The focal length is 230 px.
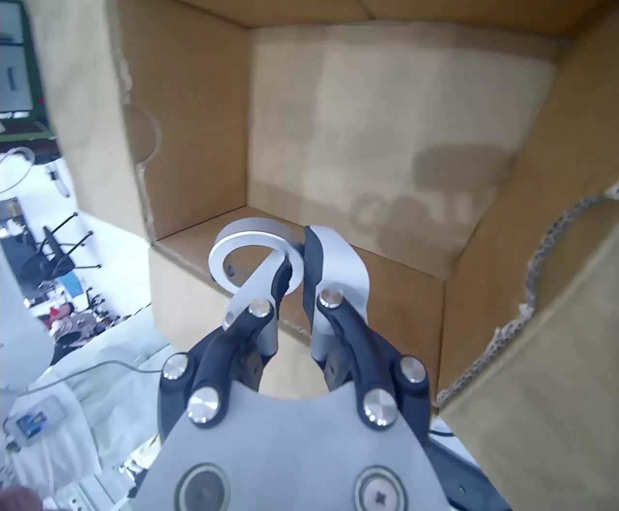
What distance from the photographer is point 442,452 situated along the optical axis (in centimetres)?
104.9

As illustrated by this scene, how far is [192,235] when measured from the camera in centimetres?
27.3

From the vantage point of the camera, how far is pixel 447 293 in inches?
8.69

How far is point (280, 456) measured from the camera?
0.048 metres

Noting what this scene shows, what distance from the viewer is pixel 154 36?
0.184 m

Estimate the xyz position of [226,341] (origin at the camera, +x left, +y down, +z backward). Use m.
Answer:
(0.023, 0.030, -0.074)

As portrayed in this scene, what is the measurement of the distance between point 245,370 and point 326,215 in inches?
9.66

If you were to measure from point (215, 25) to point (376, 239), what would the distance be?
0.933 ft

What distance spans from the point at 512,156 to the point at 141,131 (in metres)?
0.330

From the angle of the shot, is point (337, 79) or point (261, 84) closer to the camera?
point (337, 79)

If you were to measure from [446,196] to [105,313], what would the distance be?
4.096 metres

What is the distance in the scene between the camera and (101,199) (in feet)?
0.847

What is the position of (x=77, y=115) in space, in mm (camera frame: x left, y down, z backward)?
(220, -133, -215)

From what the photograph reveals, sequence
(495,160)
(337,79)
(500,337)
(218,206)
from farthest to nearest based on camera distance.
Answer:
(218,206)
(337,79)
(495,160)
(500,337)

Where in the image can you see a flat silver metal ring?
[251, 226]

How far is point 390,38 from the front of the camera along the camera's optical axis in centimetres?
18.7

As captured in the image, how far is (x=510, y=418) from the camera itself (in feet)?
0.314

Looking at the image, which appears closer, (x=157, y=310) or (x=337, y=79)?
(x=337, y=79)
